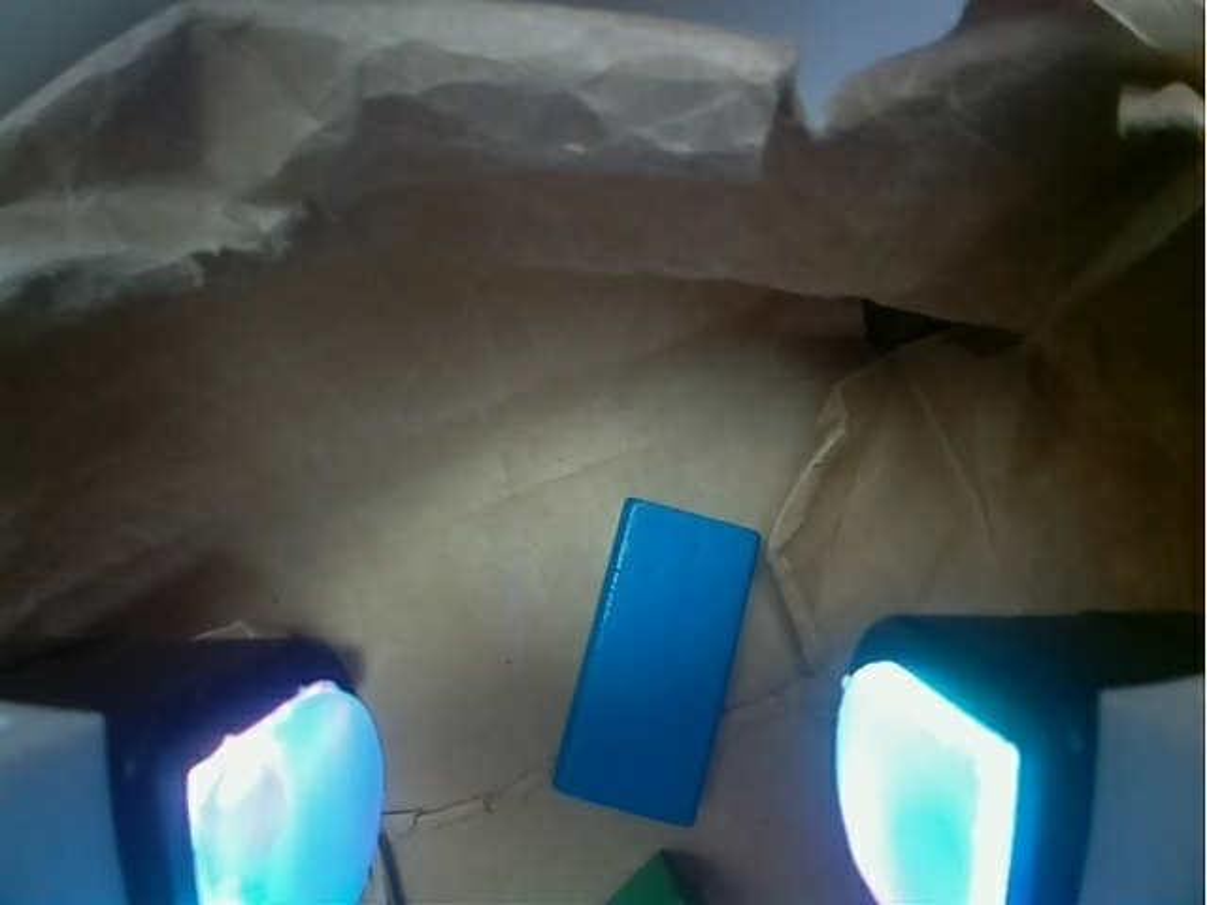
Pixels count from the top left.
(1) need width of the blue block at pixel x=644, y=721
Solution: 3.0 cm
